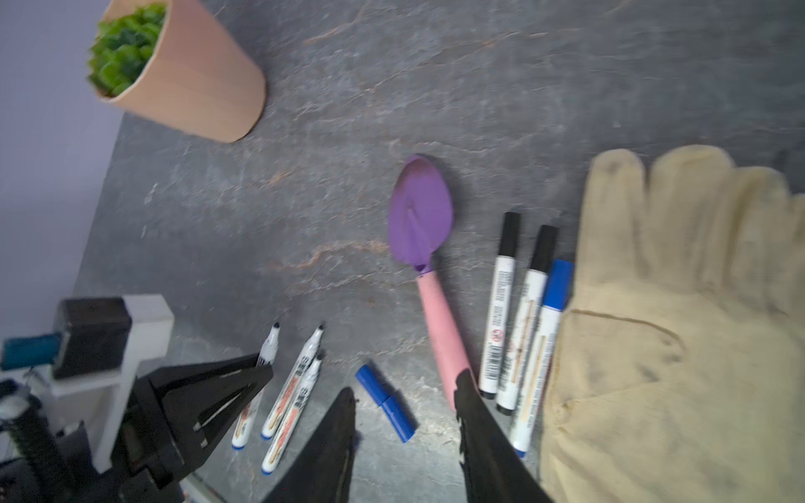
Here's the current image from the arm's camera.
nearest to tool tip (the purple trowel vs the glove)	the purple trowel
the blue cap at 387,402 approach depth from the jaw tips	0.097 m
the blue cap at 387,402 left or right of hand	left
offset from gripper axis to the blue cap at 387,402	0.016 m to the left and 0.137 m down
